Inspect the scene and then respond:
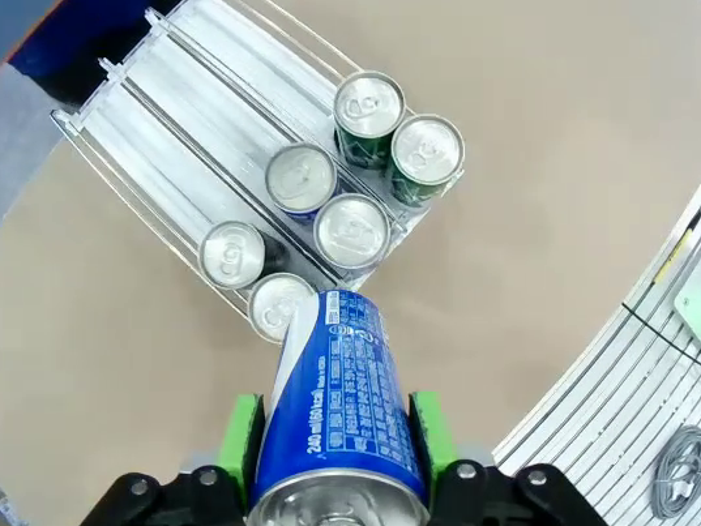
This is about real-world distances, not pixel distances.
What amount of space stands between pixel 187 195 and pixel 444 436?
0.413 m

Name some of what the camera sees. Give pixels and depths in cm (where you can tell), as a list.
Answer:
- clear three-lane dispenser (182, 98)
- blue-and-white beverage can (343, 415): 12.2 cm

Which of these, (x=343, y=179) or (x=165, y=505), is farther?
(x=343, y=179)

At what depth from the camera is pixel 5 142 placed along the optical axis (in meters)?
1.407

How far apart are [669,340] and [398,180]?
1.703 ft

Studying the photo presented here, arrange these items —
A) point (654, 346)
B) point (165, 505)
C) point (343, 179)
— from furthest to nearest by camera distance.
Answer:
point (654, 346) → point (343, 179) → point (165, 505)

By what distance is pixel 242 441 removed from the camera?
0.120m

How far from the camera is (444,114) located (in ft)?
1.524

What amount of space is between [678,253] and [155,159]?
718mm

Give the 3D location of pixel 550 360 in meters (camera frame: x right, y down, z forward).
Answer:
(0.207, 0.100, 0.450)

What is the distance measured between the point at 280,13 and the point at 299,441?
0.490 metres

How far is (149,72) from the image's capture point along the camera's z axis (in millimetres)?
471

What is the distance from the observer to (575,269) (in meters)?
0.455

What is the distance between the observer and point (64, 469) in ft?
1.507

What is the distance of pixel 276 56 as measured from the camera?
468 mm

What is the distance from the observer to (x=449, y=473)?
0.338 feet

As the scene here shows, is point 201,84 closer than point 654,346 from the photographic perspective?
Yes

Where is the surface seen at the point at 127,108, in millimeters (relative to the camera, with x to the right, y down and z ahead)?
(-251, -175, 471)
